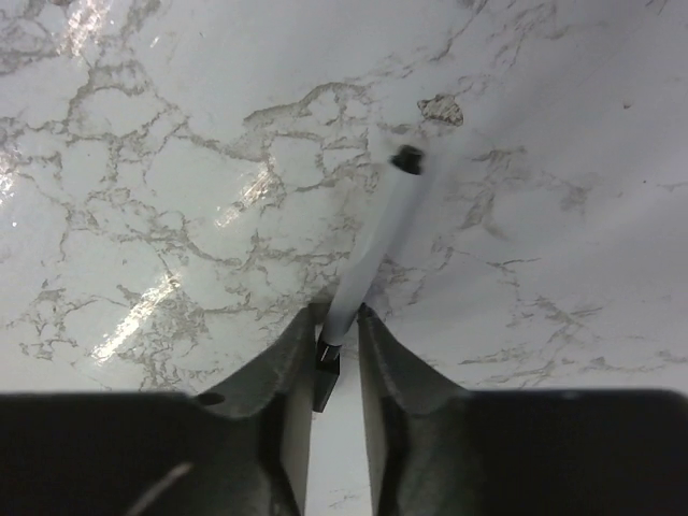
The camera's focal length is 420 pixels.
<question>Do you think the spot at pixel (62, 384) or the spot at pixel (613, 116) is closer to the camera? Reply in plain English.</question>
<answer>The nearer to the camera, of the spot at pixel (62, 384) and the spot at pixel (613, 116), is the spot at pixel (613, 116).</answer>
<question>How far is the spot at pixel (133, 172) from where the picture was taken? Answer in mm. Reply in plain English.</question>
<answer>Looking through the camera, the spot at pixel (133, 172) is about 122 millimetres away.</answer>
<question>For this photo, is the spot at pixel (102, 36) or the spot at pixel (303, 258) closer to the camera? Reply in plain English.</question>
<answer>In this photo, of the spot at pixel (102, 36) and the spot at pixel (303, 258), the one closer to the camera is the spot at pixel (102, 36).</answer>
